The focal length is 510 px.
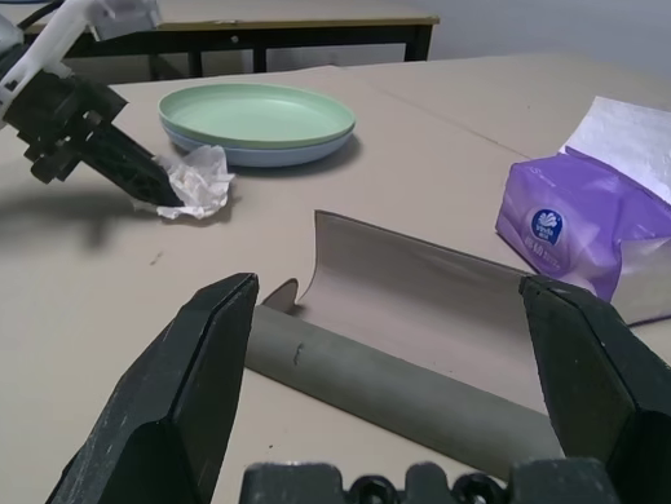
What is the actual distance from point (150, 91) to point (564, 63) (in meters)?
0.81

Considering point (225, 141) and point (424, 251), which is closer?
point (424, 251)

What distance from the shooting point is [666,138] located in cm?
31.0

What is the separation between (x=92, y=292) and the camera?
0.29 meters

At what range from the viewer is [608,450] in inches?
3.26

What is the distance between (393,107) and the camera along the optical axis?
25.76 inches

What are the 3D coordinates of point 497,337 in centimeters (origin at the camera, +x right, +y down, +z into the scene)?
(9.0, 4.8, 28.3)

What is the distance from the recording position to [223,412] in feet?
0.33

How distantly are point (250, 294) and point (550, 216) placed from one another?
265 millimetres

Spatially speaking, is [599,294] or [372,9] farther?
[372,9]

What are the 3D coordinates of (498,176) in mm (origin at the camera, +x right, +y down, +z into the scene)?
(159, -74, 493)

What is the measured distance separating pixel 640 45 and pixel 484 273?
1.23 meters

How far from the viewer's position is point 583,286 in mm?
306

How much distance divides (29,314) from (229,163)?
0.732 ft

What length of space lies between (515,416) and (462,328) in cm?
8.3

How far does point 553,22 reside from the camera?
135.0cm

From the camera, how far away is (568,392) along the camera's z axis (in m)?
0.10

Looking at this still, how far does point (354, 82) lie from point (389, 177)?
13.25 inches

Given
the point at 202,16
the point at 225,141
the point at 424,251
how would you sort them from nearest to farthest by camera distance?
1. the point at 424,251
2. the point at 225,141
3. the point at 202,16

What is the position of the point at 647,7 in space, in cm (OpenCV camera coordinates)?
(72.1, -56.7, 115.7)

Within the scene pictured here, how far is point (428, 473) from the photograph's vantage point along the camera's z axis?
63 mm

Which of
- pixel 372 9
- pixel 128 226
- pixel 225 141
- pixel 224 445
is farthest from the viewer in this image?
pixel 372 9

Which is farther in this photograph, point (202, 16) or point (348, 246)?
point (202, 16)
